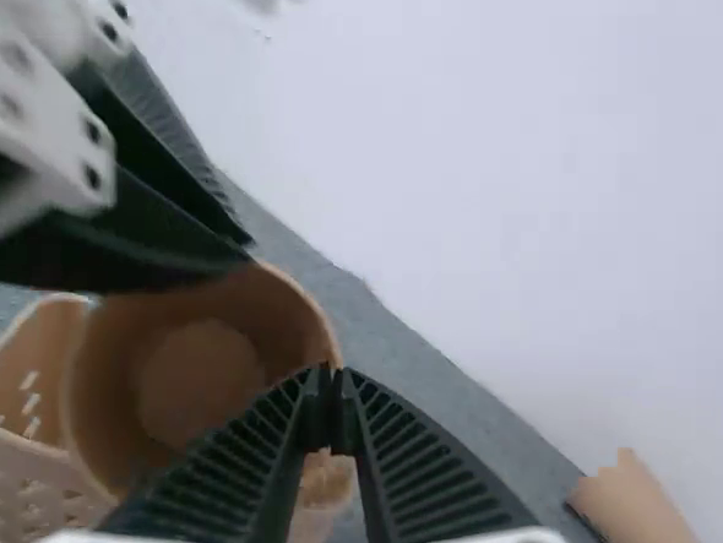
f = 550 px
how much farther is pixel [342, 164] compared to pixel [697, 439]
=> about 0.155 m
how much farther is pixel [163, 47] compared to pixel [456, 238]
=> about 0.204 m
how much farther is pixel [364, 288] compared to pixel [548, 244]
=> about 0.141 m
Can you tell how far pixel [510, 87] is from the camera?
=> about 0.510 m
